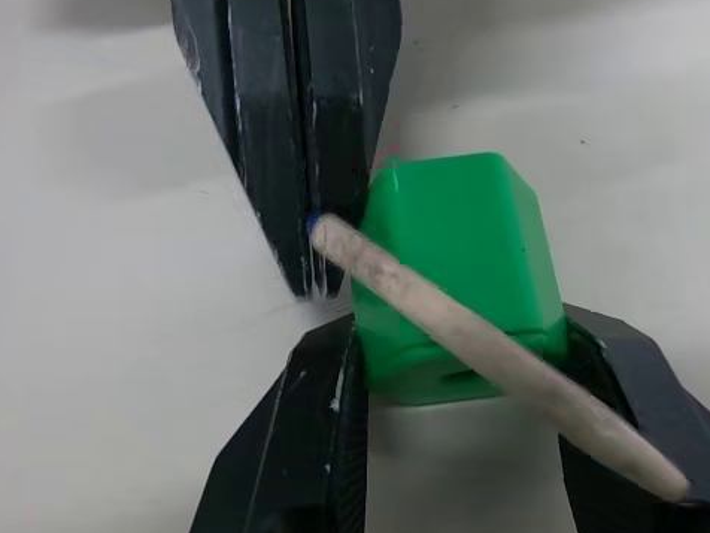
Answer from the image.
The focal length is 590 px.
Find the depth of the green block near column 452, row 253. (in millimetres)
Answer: 76 mm.
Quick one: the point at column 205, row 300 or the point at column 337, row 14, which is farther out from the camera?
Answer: The point at column 205, row 300.
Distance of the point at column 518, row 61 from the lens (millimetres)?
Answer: 120 mm.
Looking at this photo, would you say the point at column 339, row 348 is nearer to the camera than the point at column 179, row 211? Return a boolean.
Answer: True
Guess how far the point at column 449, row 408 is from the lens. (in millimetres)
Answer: 93 mm.
